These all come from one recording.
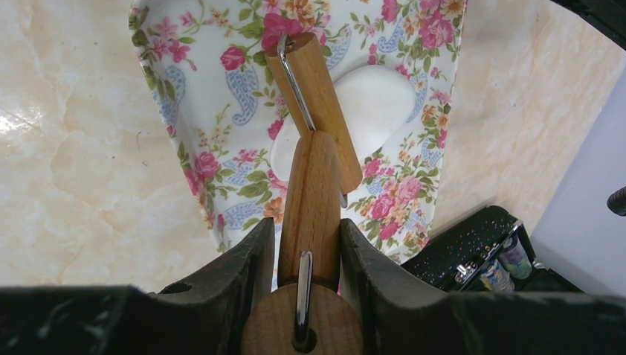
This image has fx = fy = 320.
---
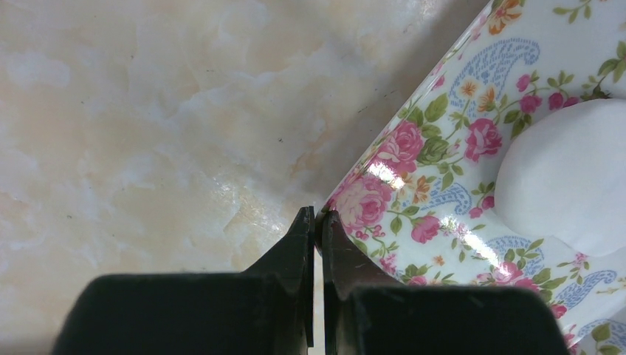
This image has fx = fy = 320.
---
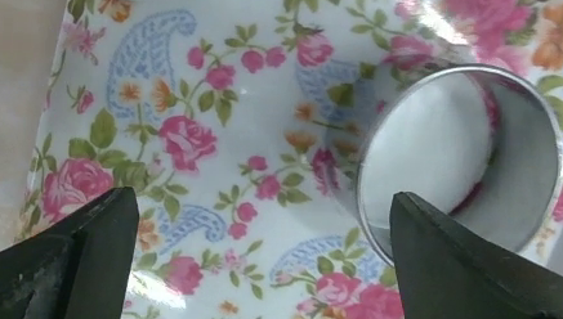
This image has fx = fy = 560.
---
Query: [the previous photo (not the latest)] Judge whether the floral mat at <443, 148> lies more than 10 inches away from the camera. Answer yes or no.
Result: no
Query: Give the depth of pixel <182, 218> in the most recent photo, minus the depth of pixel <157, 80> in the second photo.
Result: 2 inches
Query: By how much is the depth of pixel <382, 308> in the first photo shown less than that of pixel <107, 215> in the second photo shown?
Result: 5 inches
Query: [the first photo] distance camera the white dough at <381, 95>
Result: ~9 inches
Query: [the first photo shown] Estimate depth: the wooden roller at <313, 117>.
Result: ~7 inches
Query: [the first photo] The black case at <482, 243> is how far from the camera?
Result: ~16 inches
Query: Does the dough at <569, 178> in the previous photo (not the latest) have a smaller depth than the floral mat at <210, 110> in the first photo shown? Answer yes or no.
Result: yes
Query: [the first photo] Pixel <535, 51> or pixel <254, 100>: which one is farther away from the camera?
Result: pixel <535, 51>
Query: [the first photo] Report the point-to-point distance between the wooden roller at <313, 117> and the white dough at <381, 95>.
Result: ~3 inches
